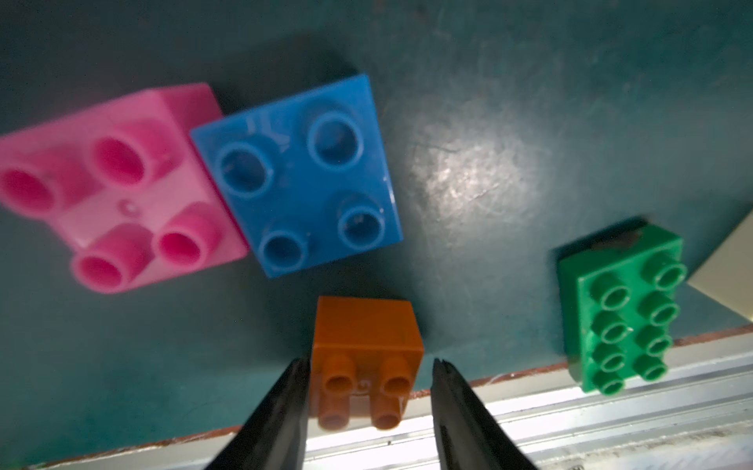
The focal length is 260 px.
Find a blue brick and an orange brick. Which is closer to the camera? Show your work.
Blue brick: pixel (301, 175), depth ≈ 5.1 cm
Orange brick: pixel (366, 325), depth ≈ 7.8 cm
Compare the depths: 5.1 < 7.8
Answer: blue brick
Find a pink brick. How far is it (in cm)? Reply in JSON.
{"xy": [122, 183], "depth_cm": 4.6}
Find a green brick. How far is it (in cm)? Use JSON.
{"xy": [624, 304], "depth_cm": 8.4}
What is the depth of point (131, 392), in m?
0.097
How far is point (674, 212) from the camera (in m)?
0.082
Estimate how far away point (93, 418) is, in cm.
10.1
